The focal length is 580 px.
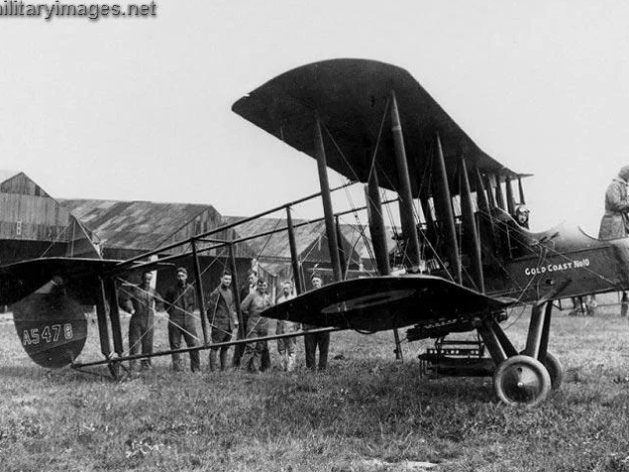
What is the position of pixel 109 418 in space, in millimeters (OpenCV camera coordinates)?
(-2252, 2007, 6392)

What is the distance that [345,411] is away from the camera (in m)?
6.46

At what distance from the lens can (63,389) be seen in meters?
8.09

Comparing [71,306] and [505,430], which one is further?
[71,306]

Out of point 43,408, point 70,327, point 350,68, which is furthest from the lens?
point 70,327

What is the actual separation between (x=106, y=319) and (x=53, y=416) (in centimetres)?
265

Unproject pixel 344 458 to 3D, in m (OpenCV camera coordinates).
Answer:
(0.25, 1.90, 4.95)

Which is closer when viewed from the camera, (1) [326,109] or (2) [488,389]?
(1) [326,109]

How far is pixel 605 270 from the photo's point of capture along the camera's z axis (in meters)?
6.61

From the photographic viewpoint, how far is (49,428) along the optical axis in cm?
596

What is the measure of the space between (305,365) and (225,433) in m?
5.10

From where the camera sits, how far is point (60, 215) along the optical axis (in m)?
28.0

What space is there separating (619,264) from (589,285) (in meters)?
0.39

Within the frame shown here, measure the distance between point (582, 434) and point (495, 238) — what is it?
2.71 m

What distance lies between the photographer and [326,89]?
5736 millimetres

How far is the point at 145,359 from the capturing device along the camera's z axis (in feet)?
34.3

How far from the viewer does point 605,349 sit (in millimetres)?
12066

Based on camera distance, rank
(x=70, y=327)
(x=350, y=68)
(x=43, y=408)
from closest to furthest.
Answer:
(x=350, y=68) → (x=43, y=408) → (x=70, y=327)

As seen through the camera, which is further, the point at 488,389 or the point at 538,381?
the point at 488,389

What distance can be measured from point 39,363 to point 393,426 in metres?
5.87

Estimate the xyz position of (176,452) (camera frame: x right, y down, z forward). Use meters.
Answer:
(-1.22, 1.91, 5.14)

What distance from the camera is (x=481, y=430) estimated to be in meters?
5.51

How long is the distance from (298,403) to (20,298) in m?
4.80
